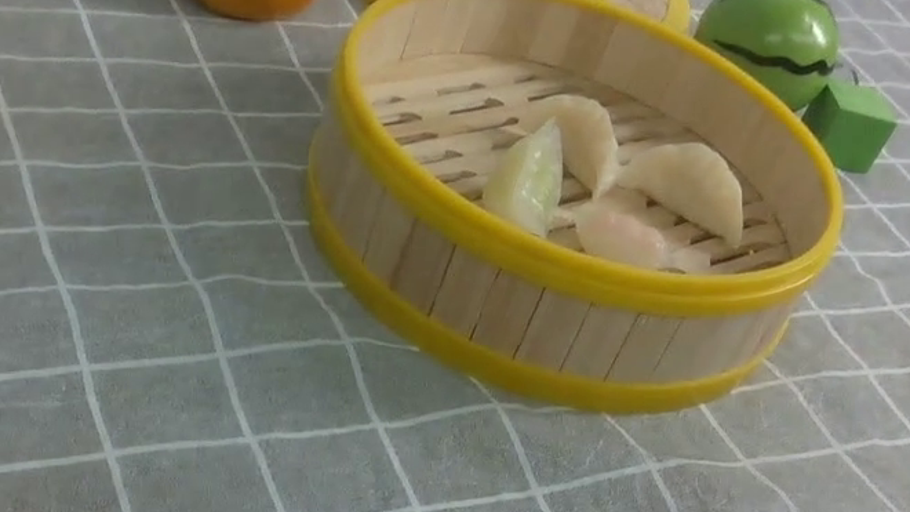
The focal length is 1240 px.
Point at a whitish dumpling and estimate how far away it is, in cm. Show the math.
Location: (680, 173)
Opposite edges: (639, 153), (742, 207)
Span in pixels = √((742 - 639)² + (207 - 153)²) = 116 px
Physical span ≈ 5.1 cm
Distance = focal length · physical span / span in pixels = 1240 · 5.1 / 116 = 54.5 cm
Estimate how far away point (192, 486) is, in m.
0.415
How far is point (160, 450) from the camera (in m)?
0.424
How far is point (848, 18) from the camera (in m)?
0.947
